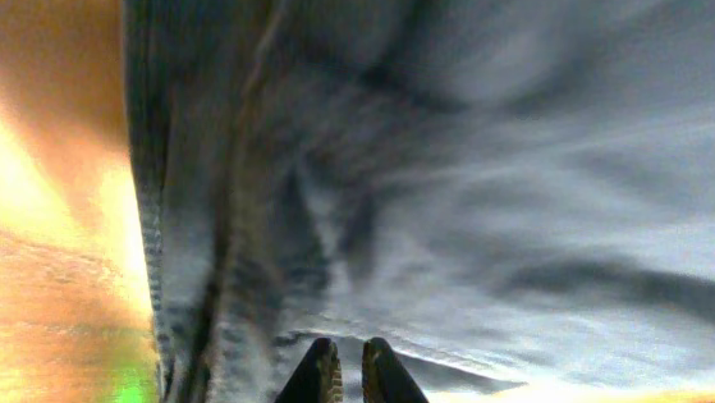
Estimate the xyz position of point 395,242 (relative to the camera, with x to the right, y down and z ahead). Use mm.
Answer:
(10, 11, 111)

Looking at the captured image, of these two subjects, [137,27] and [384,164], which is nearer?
[137,27]

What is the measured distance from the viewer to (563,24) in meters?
0.08

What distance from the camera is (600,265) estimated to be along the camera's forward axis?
145 millimetres

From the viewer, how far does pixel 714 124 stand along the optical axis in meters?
0.11

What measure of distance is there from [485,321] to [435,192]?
7.0cm

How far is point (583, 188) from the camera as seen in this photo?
0.12m

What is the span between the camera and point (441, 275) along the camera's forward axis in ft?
0.41

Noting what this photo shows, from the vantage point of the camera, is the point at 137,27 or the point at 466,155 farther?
the point at 466,155

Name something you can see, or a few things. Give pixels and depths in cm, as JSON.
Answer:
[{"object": "shorts", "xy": [450, 173], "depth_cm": 10.1}]

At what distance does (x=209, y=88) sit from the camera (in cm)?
7.4

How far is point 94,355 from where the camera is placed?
0.10m

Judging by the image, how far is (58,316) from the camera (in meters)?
0.09

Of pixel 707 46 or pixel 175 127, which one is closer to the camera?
pixel 175 127

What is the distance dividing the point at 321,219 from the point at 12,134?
0.06 metres

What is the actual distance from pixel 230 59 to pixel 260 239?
0.04 metres

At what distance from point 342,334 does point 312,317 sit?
15 mm

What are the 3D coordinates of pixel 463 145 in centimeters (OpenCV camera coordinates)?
(2.4, -1.3, 9.7)
